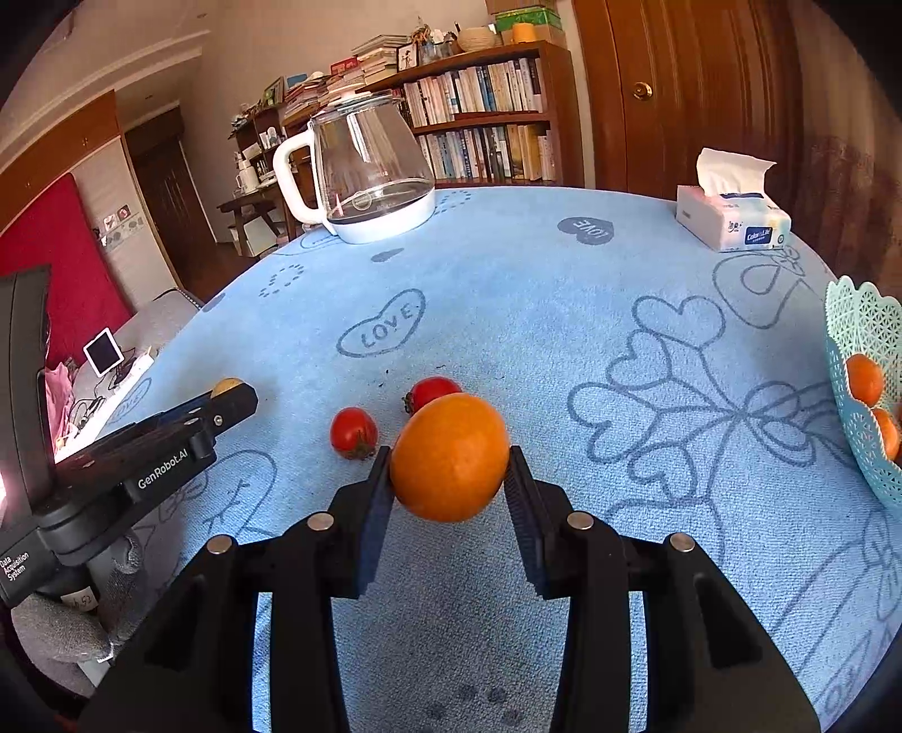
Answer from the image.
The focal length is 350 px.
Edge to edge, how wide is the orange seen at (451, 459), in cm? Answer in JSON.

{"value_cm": 3.5}

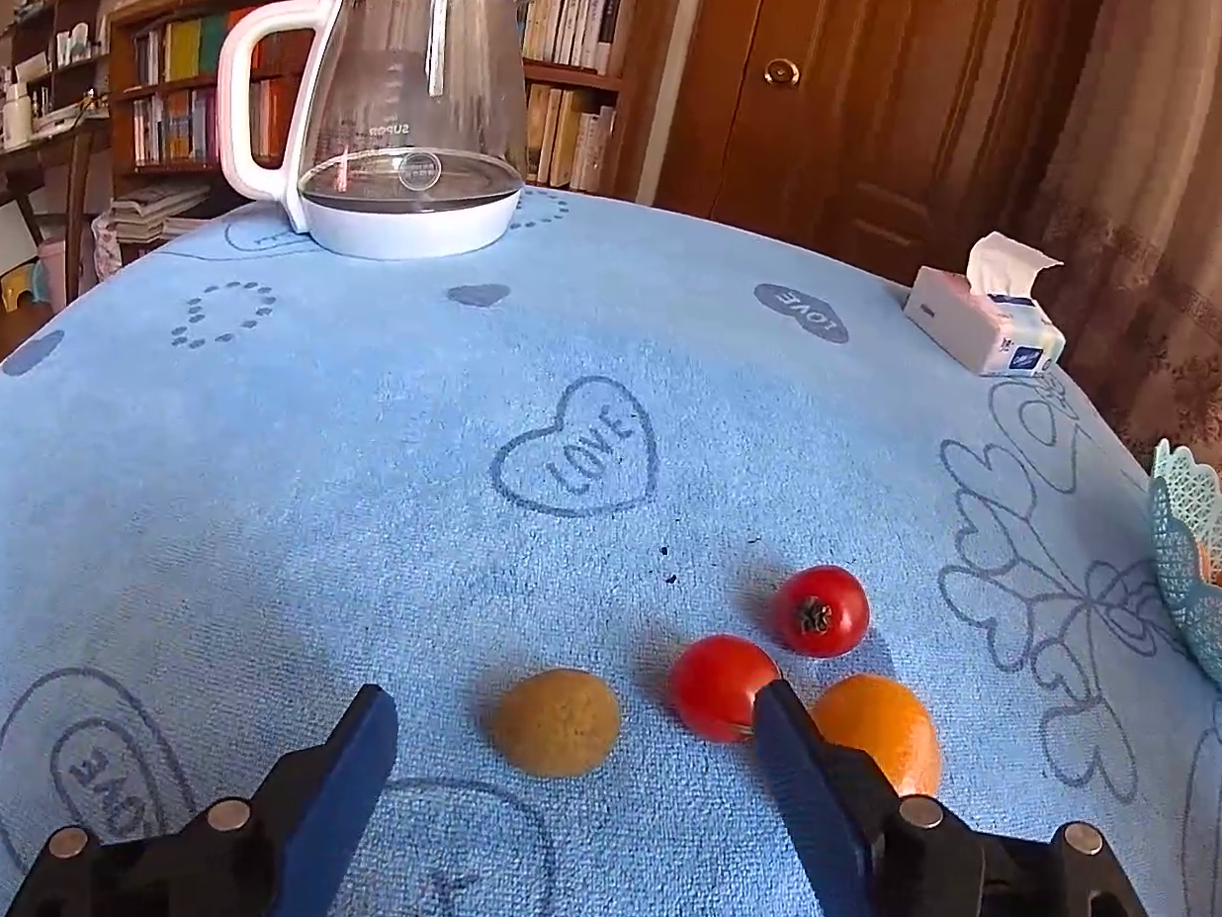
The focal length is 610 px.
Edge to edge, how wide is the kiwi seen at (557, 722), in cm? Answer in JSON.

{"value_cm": 3.2}

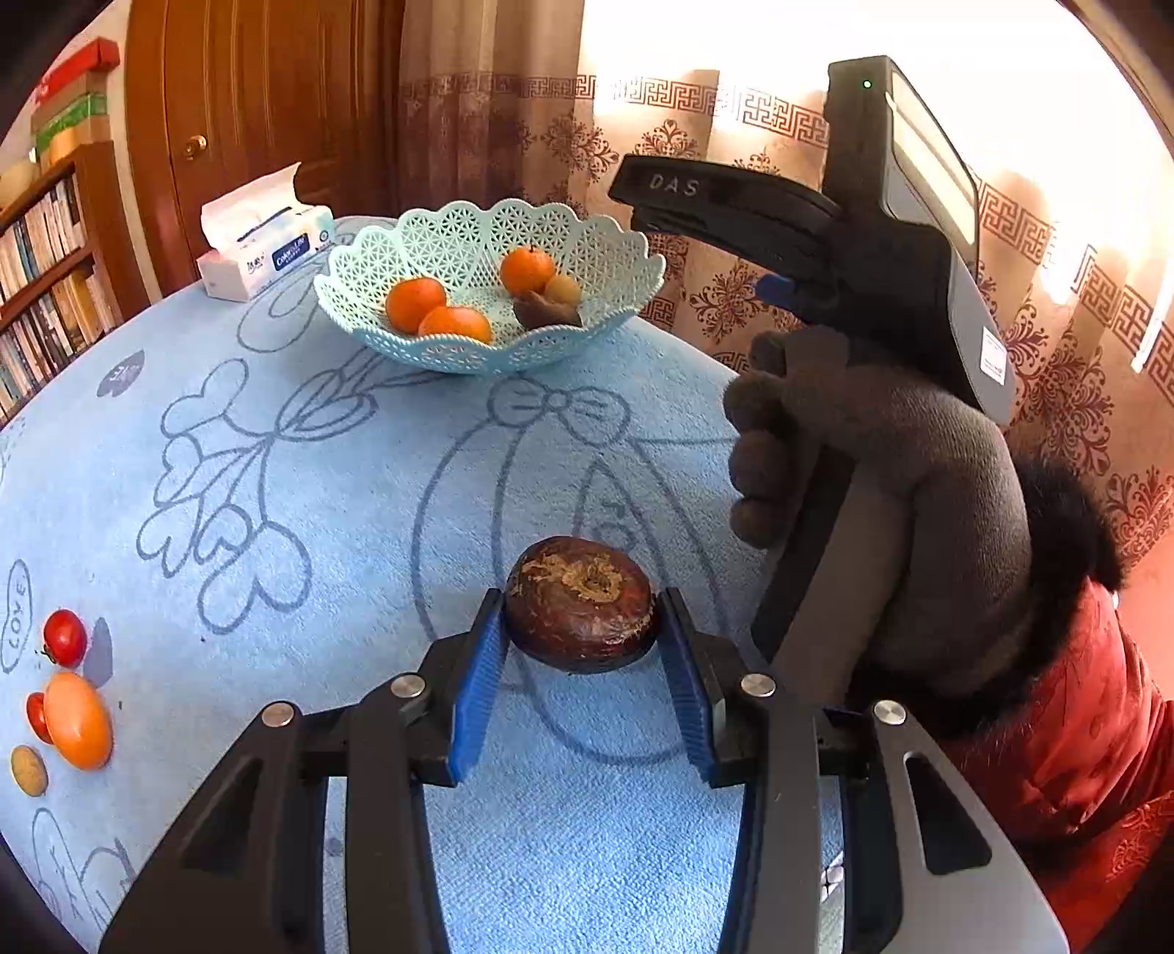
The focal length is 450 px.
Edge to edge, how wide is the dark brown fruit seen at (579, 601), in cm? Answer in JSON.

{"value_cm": 3.9}

